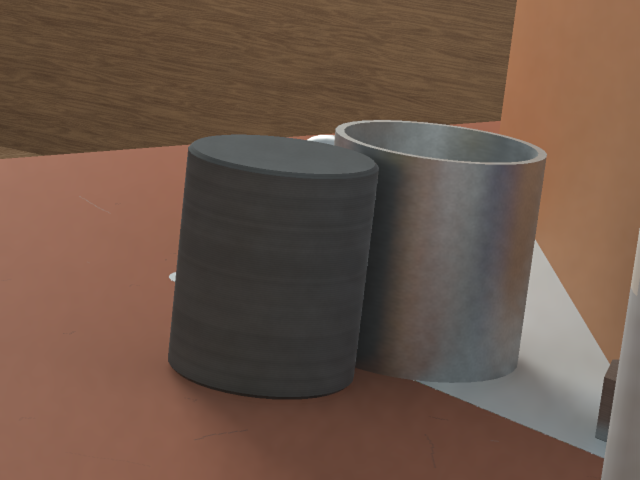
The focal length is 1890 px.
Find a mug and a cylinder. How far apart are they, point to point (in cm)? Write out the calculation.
Mug: at (445, 248), depth ~ 63.1 cm
Cylinder: at (271, 266), depth ~ 59.3 cm
Offset across the image ~ 5.7 cm
Depth offset = 63.1 - 59.3 = 3.8 cm
Straight-line distance = sqrt(offset across the image**2 + depth offset**2) = sqrt(5.7**2 + 3.8**2) = 6.9 cm
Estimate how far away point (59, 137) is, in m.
4.55
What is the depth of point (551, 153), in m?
0.86
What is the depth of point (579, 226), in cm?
77.2
